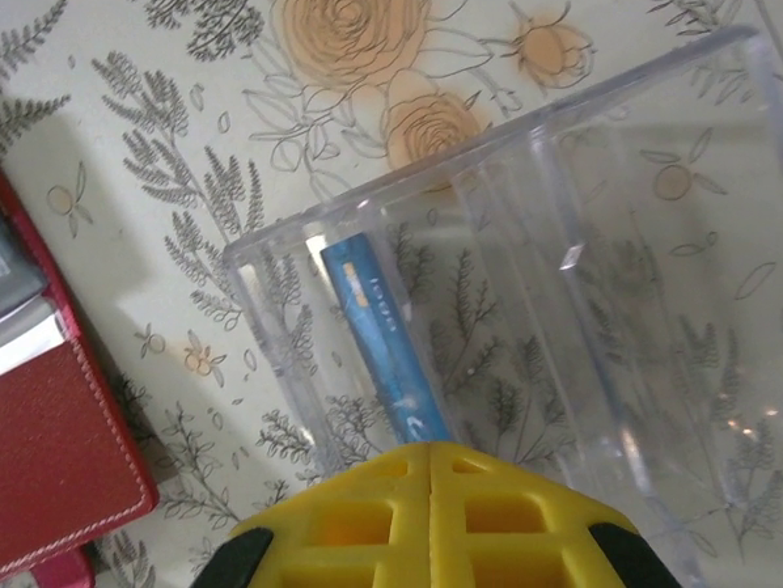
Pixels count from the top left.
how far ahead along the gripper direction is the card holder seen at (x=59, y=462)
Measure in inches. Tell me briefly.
About 1.9 inches along the axis.
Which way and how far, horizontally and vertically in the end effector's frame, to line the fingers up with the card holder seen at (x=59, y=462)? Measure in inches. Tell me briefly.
Go 4.5 inches left and 1.9 inches down.
